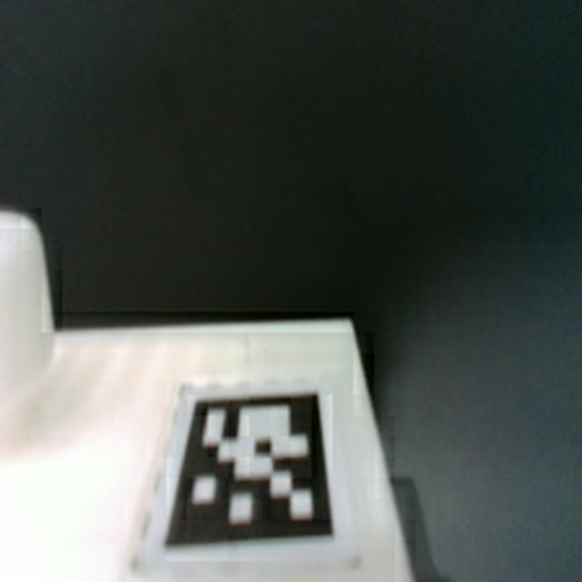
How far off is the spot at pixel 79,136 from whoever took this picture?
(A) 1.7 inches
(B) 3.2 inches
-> (B) 3.2 inches
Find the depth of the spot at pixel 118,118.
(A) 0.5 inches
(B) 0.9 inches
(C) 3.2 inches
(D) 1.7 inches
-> (C) 3.2 inches
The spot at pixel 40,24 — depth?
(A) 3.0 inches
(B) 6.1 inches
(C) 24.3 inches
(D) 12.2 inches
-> (A) 3.0 inches
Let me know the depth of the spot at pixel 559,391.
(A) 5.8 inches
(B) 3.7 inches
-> (B) 3.7 inches
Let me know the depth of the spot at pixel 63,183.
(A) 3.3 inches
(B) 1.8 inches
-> (A) 3.3 inches
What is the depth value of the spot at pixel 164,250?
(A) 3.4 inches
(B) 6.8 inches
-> (A) 3.4 inches
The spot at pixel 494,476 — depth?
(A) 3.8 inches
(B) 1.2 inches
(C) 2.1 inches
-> (A) 3.8 inches
